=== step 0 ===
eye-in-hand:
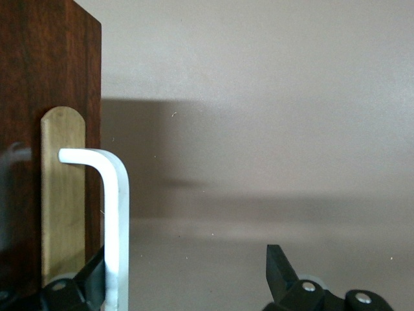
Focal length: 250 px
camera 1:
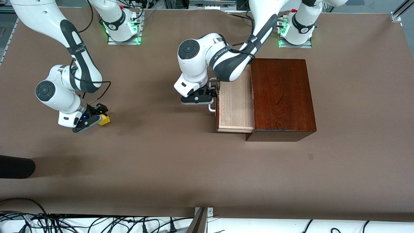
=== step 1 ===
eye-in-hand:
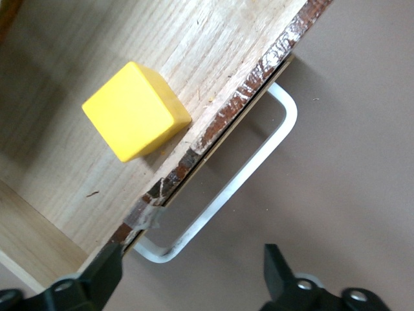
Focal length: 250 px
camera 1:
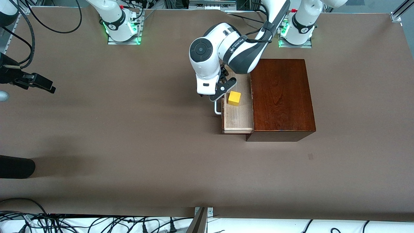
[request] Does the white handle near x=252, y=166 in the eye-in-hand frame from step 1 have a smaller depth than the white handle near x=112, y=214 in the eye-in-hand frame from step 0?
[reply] No.
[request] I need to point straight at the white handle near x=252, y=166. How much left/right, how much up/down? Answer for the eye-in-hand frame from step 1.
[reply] 4.3 centimeters right, then 5.4 centimeters up.
